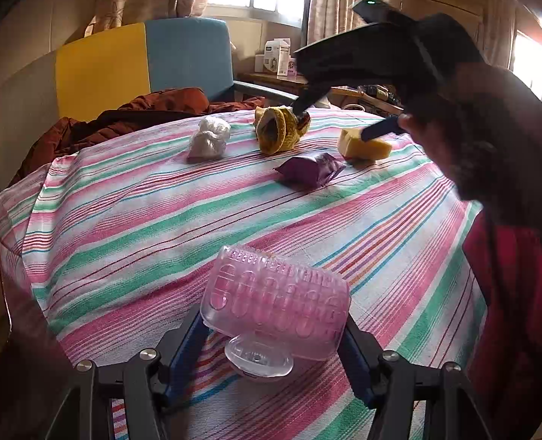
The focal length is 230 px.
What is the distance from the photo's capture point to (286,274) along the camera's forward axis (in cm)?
9.8

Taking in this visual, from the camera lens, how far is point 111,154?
0.271 meters

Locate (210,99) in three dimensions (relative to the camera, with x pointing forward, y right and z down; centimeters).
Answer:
(88.9, -25.7, -53.3)

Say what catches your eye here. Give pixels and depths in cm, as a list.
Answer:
- striped cloth [123,218]: 17.0 cm
- pink cup [276,308]: 9.0 cm

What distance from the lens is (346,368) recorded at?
8.0 centimetres

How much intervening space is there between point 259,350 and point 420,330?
0.108m

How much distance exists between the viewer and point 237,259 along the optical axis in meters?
0.103

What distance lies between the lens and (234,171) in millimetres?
248

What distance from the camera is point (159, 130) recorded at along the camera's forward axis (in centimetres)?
34.6

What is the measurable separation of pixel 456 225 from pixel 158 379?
12.46 inches

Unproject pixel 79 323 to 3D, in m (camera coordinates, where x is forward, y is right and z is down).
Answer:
(0.094, -0.116, 0.058)

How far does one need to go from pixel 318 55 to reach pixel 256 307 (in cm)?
16.0

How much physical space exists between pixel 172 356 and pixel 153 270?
0.080 m

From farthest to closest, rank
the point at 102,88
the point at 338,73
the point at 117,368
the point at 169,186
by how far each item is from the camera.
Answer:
the point at 102,88
the point at 169,186
the point at 338,73
the point at 117,368

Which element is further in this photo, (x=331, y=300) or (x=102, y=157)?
(x=102, y=157)

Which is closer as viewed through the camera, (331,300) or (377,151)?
(331,300)

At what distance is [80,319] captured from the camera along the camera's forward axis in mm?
95

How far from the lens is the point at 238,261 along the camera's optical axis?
102mm
